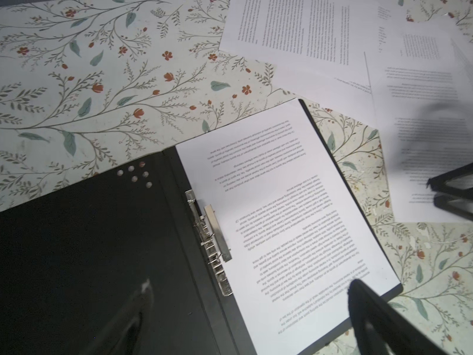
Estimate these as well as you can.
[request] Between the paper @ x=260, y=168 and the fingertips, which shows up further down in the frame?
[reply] The fingertips.
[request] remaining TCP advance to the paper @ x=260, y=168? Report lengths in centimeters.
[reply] Roughly 21.1cm.
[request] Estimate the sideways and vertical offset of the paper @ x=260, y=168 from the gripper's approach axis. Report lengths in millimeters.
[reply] Right 19mm, down 34mm.
